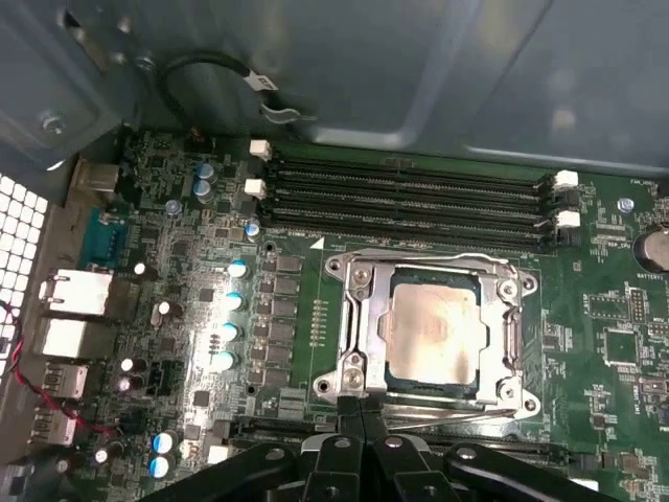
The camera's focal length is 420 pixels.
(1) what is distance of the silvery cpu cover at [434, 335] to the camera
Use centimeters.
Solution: Roughly 18.5 centimeters from the viewpoint.
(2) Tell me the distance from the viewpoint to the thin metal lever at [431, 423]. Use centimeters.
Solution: Its depth is about 18.3 centimeters.
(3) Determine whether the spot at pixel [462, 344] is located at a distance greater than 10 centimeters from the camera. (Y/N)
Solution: Y
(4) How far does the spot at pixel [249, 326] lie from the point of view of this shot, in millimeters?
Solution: 191 millimeters from the camera.
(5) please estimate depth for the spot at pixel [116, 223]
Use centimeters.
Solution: Somewhere near 19.8 centimeters.
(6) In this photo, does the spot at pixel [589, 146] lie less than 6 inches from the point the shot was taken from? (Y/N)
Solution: N
